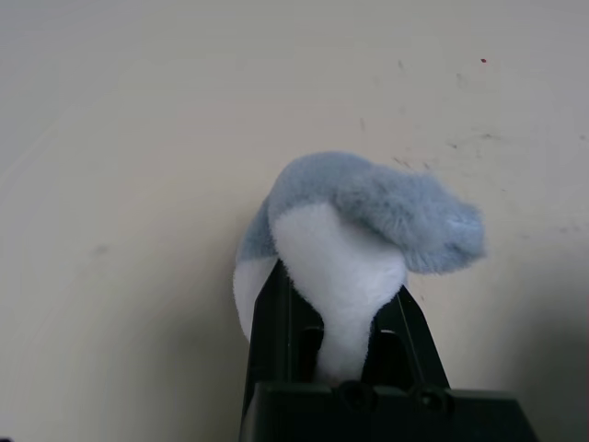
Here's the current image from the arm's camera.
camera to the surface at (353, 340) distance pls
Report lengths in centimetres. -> I'd estimate 9.3 cm.
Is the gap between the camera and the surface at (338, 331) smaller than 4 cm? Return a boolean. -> false
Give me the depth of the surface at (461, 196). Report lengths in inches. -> 9.0 in, roughly.
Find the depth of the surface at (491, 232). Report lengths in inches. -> Looks like 8.5 in.
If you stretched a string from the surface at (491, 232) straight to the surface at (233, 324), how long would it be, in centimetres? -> Approximately 16.0 cm.
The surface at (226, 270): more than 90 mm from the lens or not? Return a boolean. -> true
